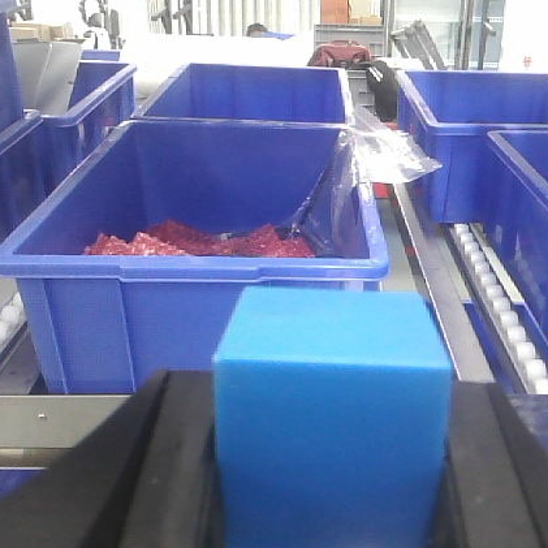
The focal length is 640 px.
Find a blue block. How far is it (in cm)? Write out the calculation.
Location: (331, 418)
Opposite edges: (216, 421), (446, 427)
Size in pixels = √((446 - 216)² + (427 - 421)²) = 230 px
Real size ≈ 3.3 cm
Depth = focal length × real size / size in pixels = 640 × 3.3 / 230 = 9.2 cm
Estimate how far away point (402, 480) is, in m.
0.097
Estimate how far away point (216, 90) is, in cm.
139.3
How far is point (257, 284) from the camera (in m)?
0.564
